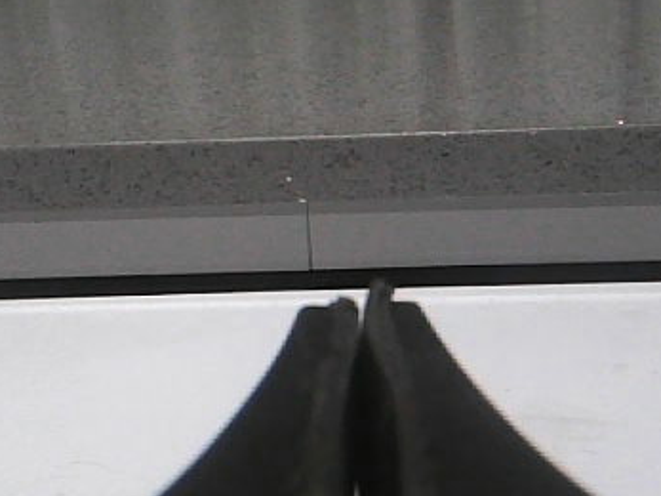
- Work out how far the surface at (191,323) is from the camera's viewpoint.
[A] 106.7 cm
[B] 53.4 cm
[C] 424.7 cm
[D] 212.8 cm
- B
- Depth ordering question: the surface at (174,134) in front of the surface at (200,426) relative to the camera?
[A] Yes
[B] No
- B
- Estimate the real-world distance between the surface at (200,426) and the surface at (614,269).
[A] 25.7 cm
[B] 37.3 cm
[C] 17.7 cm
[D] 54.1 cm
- A
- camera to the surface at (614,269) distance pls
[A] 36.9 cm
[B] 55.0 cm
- B
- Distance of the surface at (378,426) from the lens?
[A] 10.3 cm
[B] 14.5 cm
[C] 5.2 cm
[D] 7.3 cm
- A
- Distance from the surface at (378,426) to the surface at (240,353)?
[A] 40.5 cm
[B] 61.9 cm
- A
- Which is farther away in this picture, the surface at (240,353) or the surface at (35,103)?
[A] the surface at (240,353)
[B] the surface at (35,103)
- B
